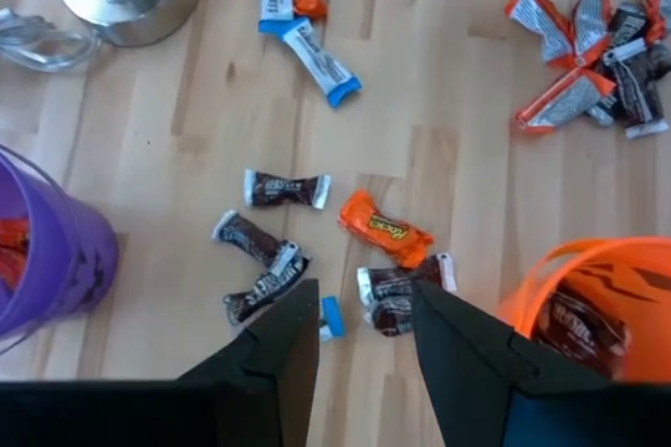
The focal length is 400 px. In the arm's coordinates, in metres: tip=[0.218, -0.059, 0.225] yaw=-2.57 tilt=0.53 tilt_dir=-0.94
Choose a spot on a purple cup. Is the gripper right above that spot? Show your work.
Purple cup: at (4, 250)
Going straight down, the gripper lands at: (353, 300)
Error right in the image ≈ -0.296 m
Error up in the image ≈ 0.041 m
Image right, in the arm's axes = (cos(yaw), sin(yaw)) = (cos(-2.57), sin(-2.57)) = (-0.841, -0.541)
Image up, in the arm's axes = (-sin(yaw), cos(yaw)) = (0.541, -0.841)
Move = error right × image right + error up × image up = -0.296 × (-0.841, -0.541) + 0.041 × (0.541, -0.841) = (0.271, 0.126) m
Target = tip + move = (0.218, -0.059) + (0.271, 0.126) = (0.489, 0.067) m
Distance to move = √(0.271² + 0.126²) = 0.299 m
Lined up (within 0.02 m)? 0.299 ≥ 0.02, so no
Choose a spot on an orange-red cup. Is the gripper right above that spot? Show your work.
Orange-red cup: at (607, 298)
Going straight down, the gripper lands at: (353, 300)
Error right in the image ≈ 0.197 m
Error up in the image ≈ 0.001 m
Image right, in the arm's axes = (cos(yaw), sin(yaw)) = (cos(-2.57), sin(-2.57)) = (-0.841, -0.541)
Image up, in the arm's axes = (-sin(yaw), cos(yaw)) = (0.541, -0.841)
Move = error right × image right + error up × image up = 0.197 × (-0.841, -0.541) + 0.001 × (0.541, -0.841) = (-0.165, -0.107) m
Target = tip + move = (0.218, -0.059) + (-0.165, -0.107) = (0.053, -0.166) m
Distance to move = √((-0.165)² + (-0.107)²) = 0.197 m
Lined up (within 0.02 m)? 0.197 ≥ 0.02, so no
